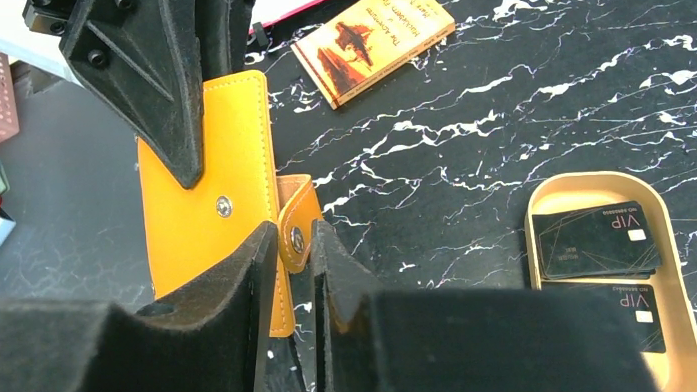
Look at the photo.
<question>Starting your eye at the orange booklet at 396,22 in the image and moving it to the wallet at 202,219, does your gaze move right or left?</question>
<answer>left</answer>
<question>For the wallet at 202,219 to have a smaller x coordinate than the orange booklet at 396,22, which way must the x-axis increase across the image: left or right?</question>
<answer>right</answer>
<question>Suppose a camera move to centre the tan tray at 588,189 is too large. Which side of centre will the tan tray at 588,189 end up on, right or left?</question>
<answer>left</answer>
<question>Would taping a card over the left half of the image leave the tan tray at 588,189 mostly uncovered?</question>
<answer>yes</answer>
